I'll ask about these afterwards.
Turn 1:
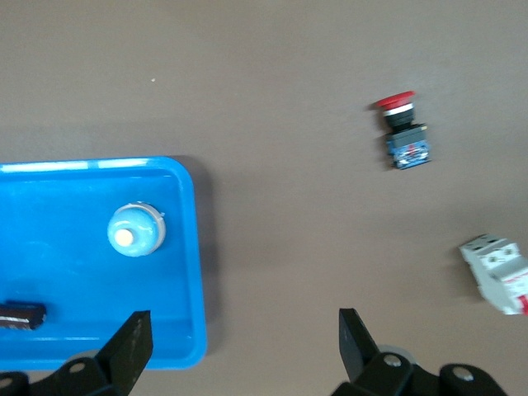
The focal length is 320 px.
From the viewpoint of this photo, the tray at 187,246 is 36.6 centimeters away.
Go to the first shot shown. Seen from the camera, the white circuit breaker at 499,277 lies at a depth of 32.3 centimeters.
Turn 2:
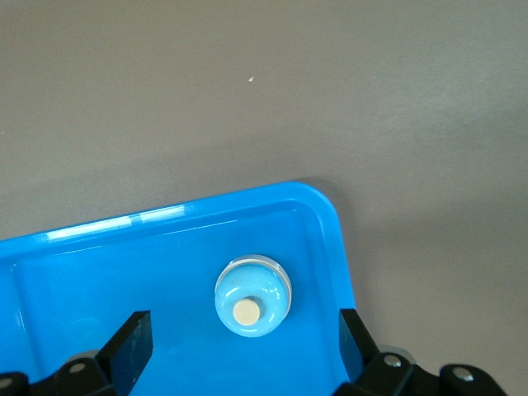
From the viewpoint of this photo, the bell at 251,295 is 23.8 centimeters away.
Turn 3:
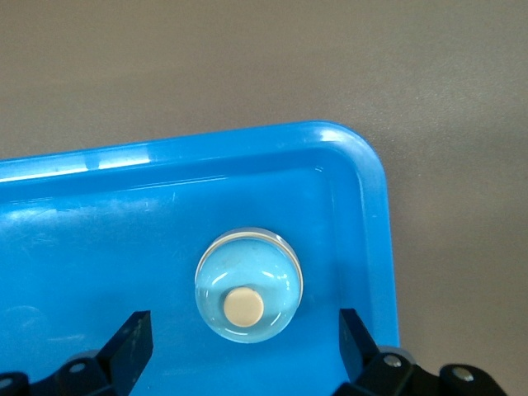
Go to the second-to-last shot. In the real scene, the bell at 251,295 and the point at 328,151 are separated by 12.9 centimeters, point to point.
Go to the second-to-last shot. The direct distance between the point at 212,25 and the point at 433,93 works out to 18.7 centimeters.
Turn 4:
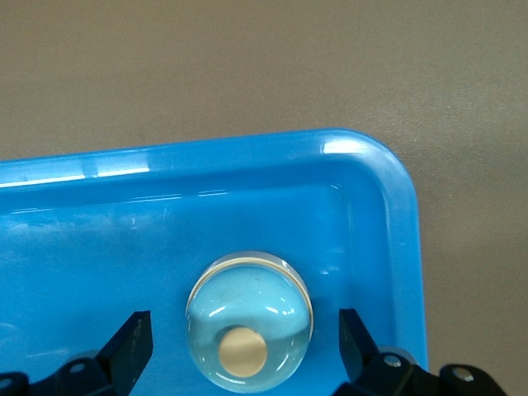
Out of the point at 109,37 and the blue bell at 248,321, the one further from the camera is the point at 109,37.
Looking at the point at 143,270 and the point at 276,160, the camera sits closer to the point at 276,160.
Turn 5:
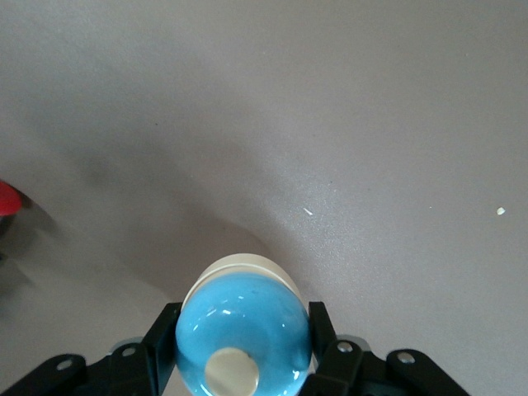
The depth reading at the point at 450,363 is 21.2 centimeters.
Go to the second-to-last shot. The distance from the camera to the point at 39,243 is 17.3 centimeters.
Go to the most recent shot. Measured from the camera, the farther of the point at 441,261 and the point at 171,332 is the point at 441,261.
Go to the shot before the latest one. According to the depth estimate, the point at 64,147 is 17.2 centimeters from the camera.
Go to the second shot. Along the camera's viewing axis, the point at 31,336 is 29.5 centimeters out.
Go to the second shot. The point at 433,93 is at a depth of 24.8 centimeters.
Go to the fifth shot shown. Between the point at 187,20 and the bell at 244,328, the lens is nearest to the bell at 244,328.
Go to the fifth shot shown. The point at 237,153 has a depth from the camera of 19.0 centimeters.
